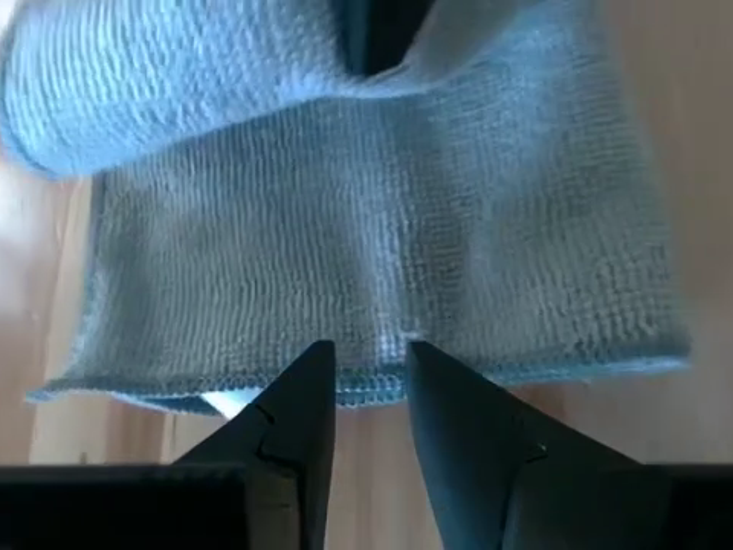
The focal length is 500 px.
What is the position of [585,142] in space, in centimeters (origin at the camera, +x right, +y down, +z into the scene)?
(5.4, -3.2, 12.5)

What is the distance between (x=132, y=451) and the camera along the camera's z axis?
0.435ft

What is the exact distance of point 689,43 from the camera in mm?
129

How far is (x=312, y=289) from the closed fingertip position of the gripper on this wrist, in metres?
0.03

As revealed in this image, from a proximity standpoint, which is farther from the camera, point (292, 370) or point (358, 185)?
point (358, 185)

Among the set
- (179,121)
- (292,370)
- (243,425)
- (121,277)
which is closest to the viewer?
(243,425)

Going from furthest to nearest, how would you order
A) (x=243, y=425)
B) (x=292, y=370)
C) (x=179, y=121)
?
(x=179, y=121), (x=292, y=370), (x=243, y=425)

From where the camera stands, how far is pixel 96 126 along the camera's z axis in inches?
4.54

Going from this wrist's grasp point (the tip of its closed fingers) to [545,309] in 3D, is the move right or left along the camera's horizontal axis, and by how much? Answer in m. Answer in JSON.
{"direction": "right", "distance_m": 0.037}

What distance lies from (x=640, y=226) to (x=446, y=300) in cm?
4.6

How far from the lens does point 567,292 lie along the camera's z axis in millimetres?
113

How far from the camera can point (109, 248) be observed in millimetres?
142

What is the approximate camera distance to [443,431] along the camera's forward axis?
8.0 cm

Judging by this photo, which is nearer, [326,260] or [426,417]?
[426,417]

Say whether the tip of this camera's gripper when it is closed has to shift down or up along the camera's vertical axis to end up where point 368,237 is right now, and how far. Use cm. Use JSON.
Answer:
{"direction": "up", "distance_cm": 3.0}

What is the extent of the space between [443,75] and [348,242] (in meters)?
0.05

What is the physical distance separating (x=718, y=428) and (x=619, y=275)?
3.7 centimetres

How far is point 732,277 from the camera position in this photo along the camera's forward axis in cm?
11.4

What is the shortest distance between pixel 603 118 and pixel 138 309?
0.13 m

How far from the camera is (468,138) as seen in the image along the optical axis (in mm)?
134

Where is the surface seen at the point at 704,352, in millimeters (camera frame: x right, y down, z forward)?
(73, 17, 112)

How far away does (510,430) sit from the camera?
0.07 metres

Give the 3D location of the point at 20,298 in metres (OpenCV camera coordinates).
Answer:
(-0.113, 0.008, 0.152)

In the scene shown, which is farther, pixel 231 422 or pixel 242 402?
pixel 242 402

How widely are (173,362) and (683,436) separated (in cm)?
12.1

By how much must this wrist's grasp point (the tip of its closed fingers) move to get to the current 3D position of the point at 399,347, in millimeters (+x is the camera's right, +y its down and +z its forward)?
(5, -3, 10)
